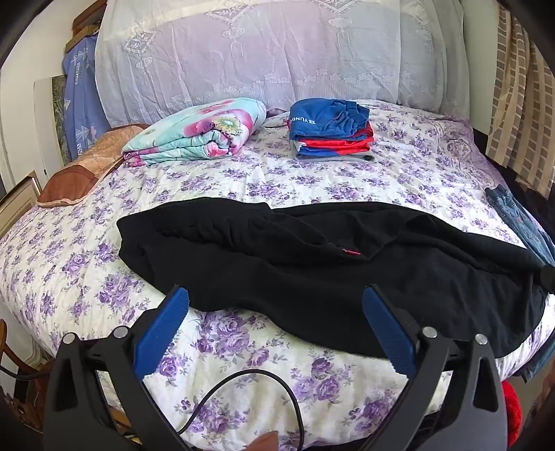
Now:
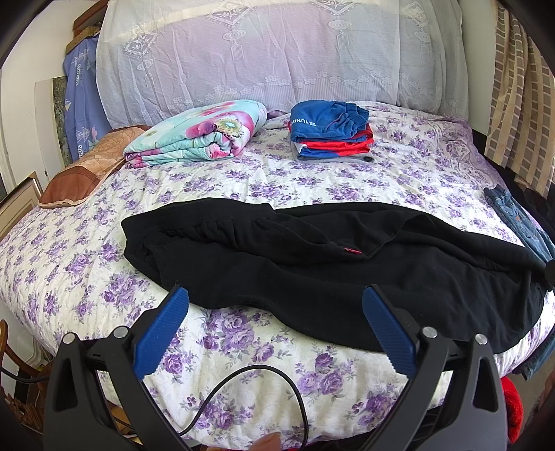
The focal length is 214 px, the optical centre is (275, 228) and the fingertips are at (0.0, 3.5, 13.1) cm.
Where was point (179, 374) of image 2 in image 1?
[173, 377]
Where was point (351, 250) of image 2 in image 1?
[349, 252]
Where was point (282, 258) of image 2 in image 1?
[279, 259]
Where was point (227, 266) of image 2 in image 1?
[222, 267]
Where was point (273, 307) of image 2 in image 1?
[269, 309]
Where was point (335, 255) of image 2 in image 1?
[333, 256]
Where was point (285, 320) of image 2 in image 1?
[281, 323]
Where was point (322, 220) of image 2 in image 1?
[320, 220]
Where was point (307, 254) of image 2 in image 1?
[305, 255]
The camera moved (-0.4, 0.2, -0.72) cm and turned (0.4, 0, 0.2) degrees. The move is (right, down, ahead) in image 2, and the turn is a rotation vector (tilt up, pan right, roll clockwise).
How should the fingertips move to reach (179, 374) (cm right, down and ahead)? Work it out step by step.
Same point in image 1: (173, 377)
Lens distortion: too large to triangulate
Depth ≈ 15.5 cm
Right of the camera ≈ -9.2 cm
Down from the camera ≈ 14.0 cm
From the fingertips = (right, down, depth) - fingertips = (-9.2, 14.0, 15.5) - (0.0, 3.5, 13.1) = (-9.2, 10.5, 2.4) cm
Would closing now pinch that exact spot? no
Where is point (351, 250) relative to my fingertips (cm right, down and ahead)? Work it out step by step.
Same point in image 1: (349, 252)
Lens distortion: small
With the camera's turn undone = (349, 252) rotated by (-0.4, 0, -0.2) degrees = (349, 253)
Disparity in y = 253 - 250 = 3 px, too small to triangulate
Depth ≈ 24.3 cm
Right of the camera ≈ 9.1 cm
Down from the camera ≈ 2.7 cm
From the fingertips = (right, down, depth) - fingertips = (9.1, 2.7, 24.3) - (0.0, 3.5, 13.1) = (9.1, -0.8, 11.2) cm
Would closing now pinch that exact spot? no
